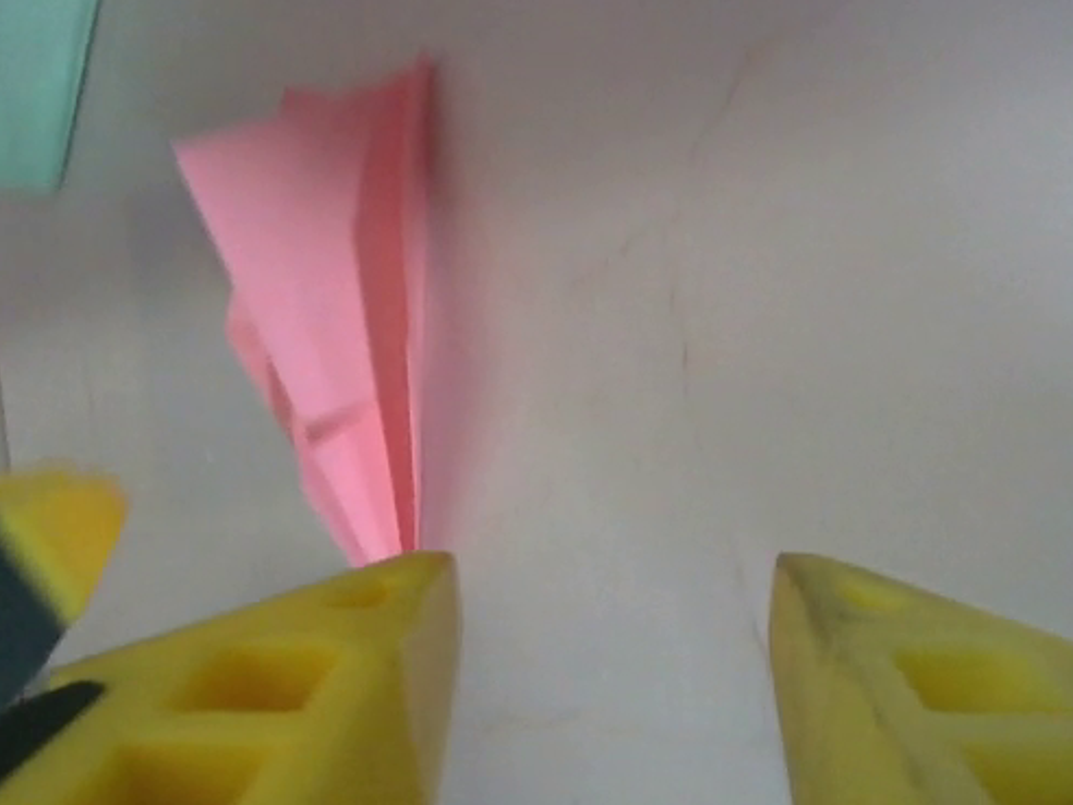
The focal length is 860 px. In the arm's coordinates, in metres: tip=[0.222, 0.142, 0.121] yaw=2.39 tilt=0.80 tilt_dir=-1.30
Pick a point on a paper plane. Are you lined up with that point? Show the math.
Paper plane: at (336, 289)
Going straight down, the gripper lands at: (970, 416)
Offset right in the picture: about -0.192 m
Offset up in the picture: about 0.018 m
Picture right, in the arm's axes = (cos(yaw), sin(yaw)) = (cos(2.39), sin(2.39)) = (-0.731, 0.683)
Picture up, in the arm's axes = (-sin(yaw), cos(yaw)) = (-0.683, -0.731)
Move = offset right * picture right + offset up * picture up = -0.192 * (-0.731, 0.683) + 0.018 * (-0.683, -0.731) = (0.128, -0.144) m
Goal = tip + move = (0.222, 0.142) + (0.128, -0.144) = (0.350, -0.002) m
Distance to move = sqrt(0.128^2 + (-0.144)^2) = 0.193 m
Lined up (within 0.02 m)? 0.193 >= 0.02, so no
